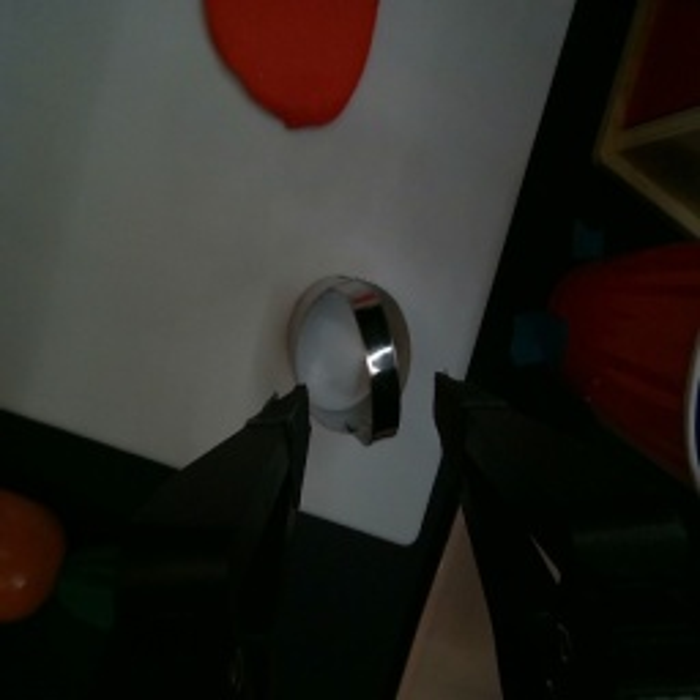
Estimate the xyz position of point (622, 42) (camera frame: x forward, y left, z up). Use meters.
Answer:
(0.274, -0.178, 0.150)

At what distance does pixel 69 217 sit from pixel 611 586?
9.01 inches

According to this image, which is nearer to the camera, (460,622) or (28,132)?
(28,132)

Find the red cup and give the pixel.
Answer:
(635, 318)

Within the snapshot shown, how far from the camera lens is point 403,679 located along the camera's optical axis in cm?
26.7

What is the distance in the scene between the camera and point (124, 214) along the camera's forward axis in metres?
0.20

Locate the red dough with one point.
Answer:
(285,50)

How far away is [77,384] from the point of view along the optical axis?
0.20 meters

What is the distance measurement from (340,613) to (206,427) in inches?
4.57

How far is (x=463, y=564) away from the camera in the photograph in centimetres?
26.8

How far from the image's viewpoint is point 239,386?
8.87 inches

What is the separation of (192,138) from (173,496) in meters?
0.17

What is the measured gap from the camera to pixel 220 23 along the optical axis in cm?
20.3

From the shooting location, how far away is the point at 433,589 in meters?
0.27

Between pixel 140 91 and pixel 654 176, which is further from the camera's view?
pixel 654 176

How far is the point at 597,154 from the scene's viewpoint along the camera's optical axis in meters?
0.28

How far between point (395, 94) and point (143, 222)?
0.463 feet

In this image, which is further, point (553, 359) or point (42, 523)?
point (553, 359)

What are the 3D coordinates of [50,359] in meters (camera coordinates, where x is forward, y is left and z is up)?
(0.200, 0.140, -0.003)
